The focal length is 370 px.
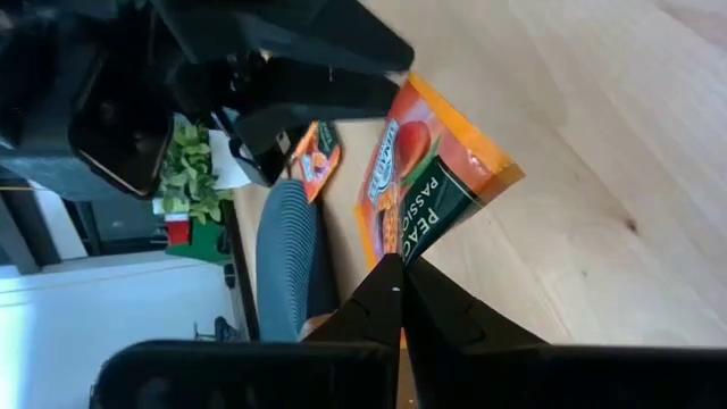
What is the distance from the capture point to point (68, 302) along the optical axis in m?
3.033

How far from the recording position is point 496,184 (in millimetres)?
86

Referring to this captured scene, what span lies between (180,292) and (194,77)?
3.622 metres

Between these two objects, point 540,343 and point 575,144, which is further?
point 575,144

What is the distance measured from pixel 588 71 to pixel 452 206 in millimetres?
87

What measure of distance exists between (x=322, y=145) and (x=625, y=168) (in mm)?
248

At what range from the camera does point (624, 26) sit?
0.400 feet

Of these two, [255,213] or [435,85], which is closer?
[435,85]

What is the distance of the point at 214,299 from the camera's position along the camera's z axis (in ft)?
11.000

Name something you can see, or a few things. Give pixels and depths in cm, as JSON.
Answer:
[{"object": "orange-red square foil tea sachet", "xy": [426, 170], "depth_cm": 10.3}]

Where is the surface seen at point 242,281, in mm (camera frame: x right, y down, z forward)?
(-226, 133, 670)

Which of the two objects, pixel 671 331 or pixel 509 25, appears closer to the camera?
pixel 671 331

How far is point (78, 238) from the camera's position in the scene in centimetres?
307.0

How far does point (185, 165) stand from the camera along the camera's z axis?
0.477m

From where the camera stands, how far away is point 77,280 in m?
3.120

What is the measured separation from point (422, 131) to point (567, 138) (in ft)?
0.226

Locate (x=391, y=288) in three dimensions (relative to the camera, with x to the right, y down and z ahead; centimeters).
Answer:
(0.5, 1.8, 8.1)

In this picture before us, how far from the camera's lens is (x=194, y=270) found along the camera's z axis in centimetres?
341.5
